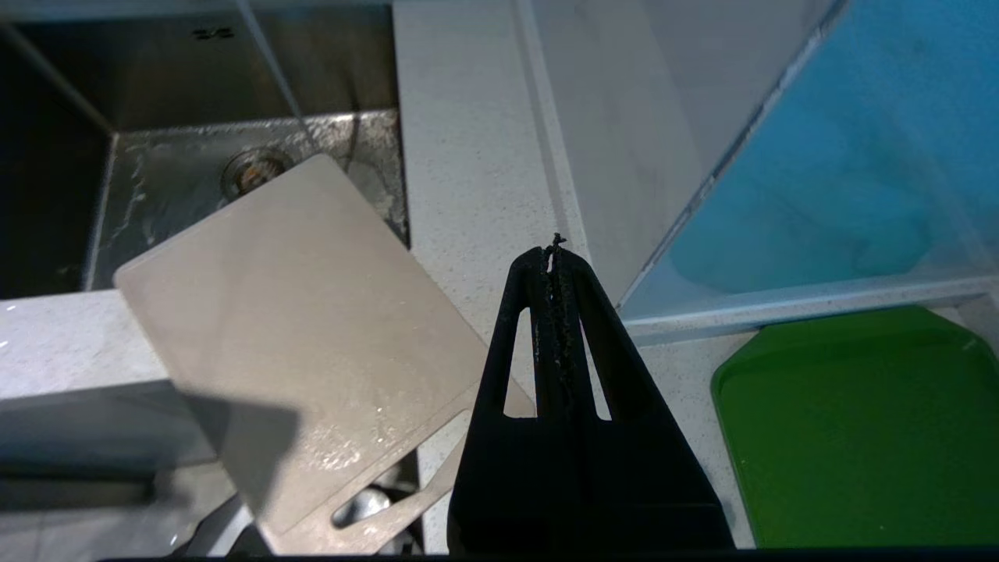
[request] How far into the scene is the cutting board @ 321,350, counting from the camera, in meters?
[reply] 0.478 m
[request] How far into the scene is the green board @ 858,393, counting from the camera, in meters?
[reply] 0.486 m
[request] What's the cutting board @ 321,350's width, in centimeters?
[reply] 24.6 cm
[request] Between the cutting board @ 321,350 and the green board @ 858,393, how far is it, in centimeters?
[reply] 52.2 cm
